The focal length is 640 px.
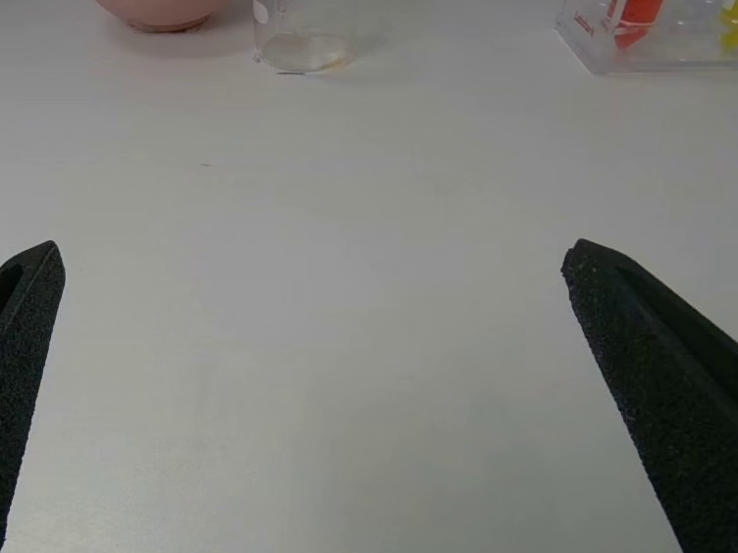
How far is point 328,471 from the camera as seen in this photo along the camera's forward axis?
0.766 ft

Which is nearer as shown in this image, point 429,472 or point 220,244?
point 429,472

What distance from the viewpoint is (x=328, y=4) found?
48.5 cm

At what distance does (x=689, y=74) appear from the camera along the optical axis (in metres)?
0.472

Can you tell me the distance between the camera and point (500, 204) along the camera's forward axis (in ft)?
1.165

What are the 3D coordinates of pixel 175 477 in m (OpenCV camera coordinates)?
(-0.071, 0.074, 0.225)

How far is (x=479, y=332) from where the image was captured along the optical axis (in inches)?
11.37

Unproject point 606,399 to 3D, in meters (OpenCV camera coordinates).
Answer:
(0.093, 0.049, 0.269)

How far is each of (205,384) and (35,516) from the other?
3.14 inches

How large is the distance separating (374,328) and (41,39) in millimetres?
384

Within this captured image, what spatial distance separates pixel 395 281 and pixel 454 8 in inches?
12.72

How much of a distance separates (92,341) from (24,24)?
0.365 meters

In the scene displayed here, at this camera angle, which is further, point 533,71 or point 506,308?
point 533,71

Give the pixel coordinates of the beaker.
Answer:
[303, 4]

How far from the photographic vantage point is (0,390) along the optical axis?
8.3cm

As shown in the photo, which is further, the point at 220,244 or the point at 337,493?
the point at 220,244

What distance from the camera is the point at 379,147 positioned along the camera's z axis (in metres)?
0.387

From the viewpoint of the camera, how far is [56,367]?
25.4 centimetres

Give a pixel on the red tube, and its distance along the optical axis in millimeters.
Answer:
(637, 2), 468 millimeters
